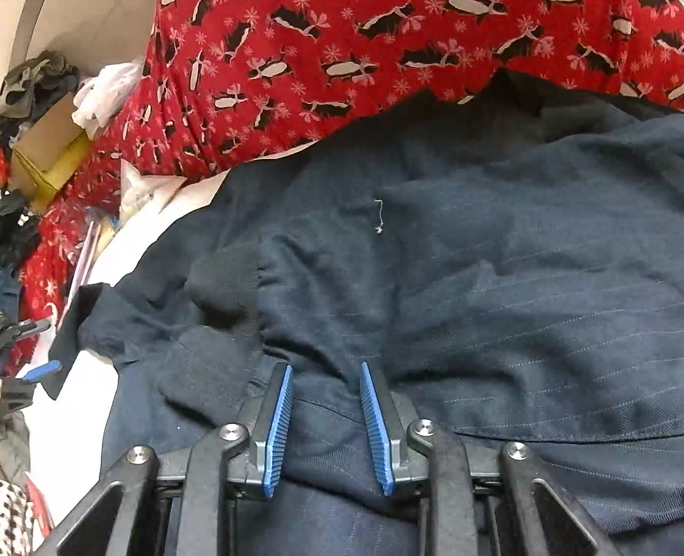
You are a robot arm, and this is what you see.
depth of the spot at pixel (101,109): 0.37 m
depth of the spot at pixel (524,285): 0.11 m
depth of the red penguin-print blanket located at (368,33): 0.21 m
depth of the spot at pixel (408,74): 0.24 m
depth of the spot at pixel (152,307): 0.20 m
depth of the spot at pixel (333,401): 0.12 m
